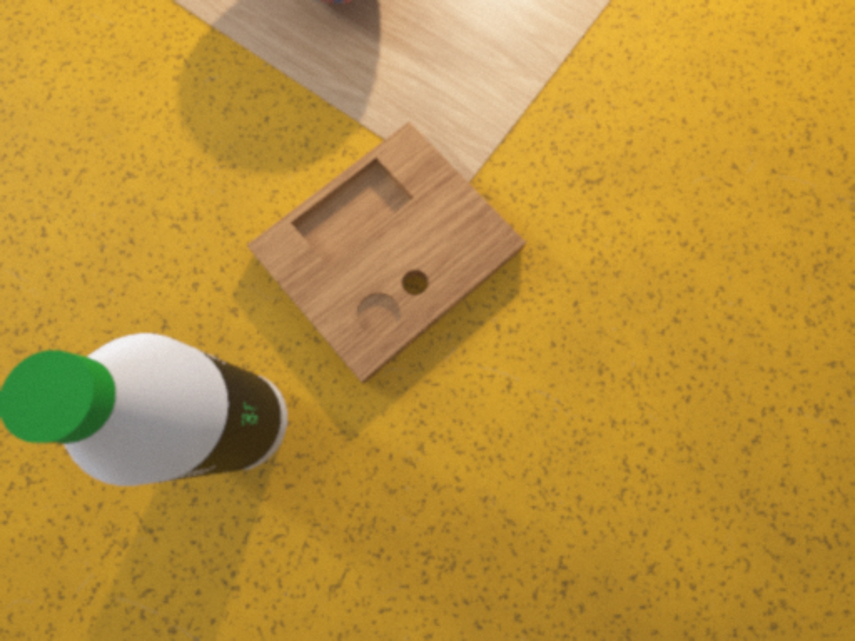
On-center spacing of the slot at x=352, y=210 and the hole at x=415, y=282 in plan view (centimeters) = 6.8
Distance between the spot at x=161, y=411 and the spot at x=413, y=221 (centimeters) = 21.1
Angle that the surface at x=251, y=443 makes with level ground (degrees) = 90
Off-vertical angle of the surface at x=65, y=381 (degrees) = 90
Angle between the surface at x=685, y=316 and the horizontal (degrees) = 0
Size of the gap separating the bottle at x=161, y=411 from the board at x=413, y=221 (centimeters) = 4.5
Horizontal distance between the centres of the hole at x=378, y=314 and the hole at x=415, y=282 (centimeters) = 3.2
